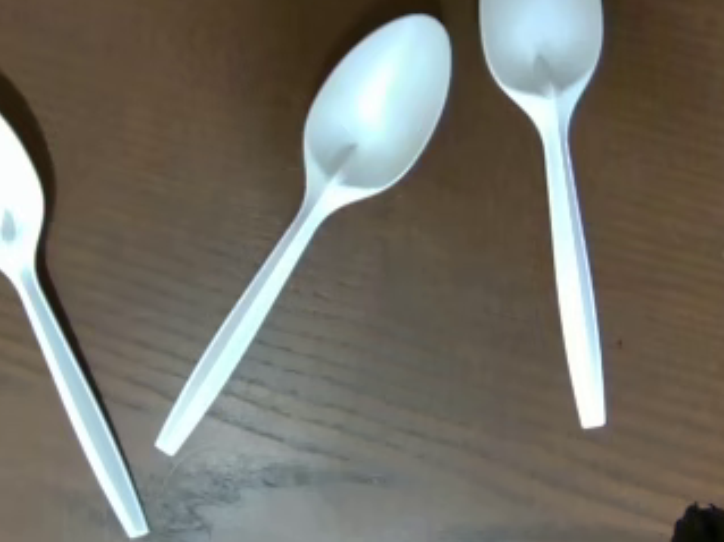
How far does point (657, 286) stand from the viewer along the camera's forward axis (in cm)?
24.9

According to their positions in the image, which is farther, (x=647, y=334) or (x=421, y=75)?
(x=647, y=334)

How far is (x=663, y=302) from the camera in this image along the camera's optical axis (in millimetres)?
250

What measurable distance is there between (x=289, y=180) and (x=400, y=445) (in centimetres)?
9.8

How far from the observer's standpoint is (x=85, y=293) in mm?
247

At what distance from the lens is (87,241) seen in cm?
24.5

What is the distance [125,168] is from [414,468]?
14.1cm

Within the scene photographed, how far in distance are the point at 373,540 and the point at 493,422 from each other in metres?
0.059

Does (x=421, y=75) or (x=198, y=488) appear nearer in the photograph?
(x=421, y=75)

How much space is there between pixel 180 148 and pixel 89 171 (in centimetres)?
3.2

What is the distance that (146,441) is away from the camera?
252mm

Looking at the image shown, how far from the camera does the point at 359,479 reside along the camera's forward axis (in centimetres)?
25.5

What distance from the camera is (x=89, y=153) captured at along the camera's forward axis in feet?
0.796

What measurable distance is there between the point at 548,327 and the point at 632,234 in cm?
4.1

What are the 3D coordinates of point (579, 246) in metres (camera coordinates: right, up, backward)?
(0.071, 0.008, -0.247)

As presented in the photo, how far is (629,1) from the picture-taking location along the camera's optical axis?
0.241 metres

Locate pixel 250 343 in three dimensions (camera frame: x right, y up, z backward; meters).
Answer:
(-0.038, -0.025, -0.250)

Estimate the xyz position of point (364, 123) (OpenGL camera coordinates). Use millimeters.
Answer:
(0, 46, -234)

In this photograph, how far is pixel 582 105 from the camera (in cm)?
24.4

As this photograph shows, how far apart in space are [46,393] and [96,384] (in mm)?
18
